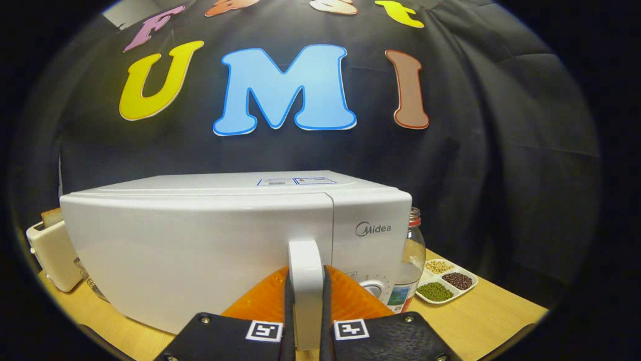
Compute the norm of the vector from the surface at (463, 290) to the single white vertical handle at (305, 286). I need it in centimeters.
35.3 cm

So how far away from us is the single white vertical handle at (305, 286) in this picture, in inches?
4.2 in

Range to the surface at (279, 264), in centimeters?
13.3 cm

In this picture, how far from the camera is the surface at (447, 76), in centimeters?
52.8 cm

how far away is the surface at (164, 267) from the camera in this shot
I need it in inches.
4.4 in

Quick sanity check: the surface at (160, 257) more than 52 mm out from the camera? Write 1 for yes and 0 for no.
1

